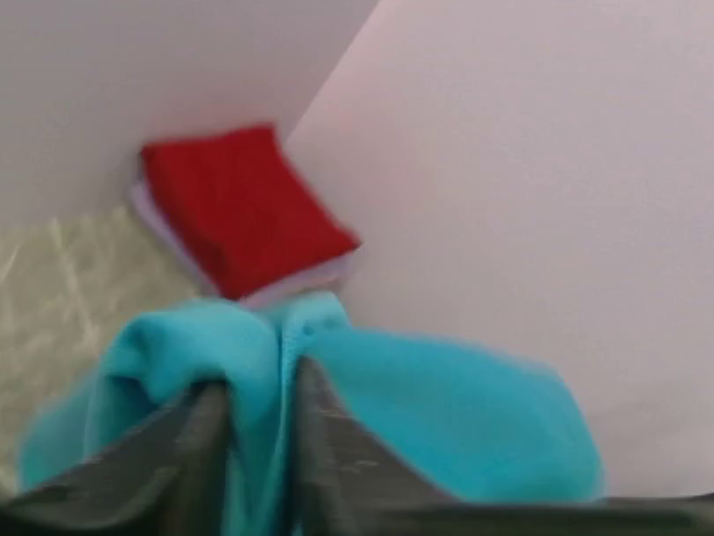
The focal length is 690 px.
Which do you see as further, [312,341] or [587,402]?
[587,402]

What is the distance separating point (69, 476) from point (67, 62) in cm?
60.6

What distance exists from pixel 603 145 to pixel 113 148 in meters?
0.53

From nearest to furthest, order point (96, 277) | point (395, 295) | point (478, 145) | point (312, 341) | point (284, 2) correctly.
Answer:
point (312, 341) → point (284, 2) → point (96, 277) → point (478, 145) → point (395, 295)

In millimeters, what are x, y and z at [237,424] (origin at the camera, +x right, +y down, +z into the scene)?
(-22, 29, 124)

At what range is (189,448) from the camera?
0.09m

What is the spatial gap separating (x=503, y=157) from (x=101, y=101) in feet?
1.51

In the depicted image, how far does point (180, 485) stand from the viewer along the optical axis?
77 millimetres

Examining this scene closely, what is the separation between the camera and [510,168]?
2.744 ft

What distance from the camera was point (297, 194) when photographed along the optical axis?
38.14 inches

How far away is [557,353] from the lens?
0.85 m

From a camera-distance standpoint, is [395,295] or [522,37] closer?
[522,37]

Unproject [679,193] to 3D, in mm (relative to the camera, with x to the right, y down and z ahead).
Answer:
(331, -77, 743)

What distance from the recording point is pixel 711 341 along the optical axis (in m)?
0.75

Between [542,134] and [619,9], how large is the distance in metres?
0.15

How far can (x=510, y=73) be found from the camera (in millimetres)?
814

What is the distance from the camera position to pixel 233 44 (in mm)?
744

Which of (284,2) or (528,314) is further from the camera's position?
(528,314)

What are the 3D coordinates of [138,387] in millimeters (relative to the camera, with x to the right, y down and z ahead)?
(-42, 23, 129)

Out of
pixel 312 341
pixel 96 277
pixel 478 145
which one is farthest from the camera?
pixel 478 145

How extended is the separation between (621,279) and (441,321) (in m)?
0.23

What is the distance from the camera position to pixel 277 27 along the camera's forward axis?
2.548 ft

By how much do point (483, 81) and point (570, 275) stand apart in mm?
248
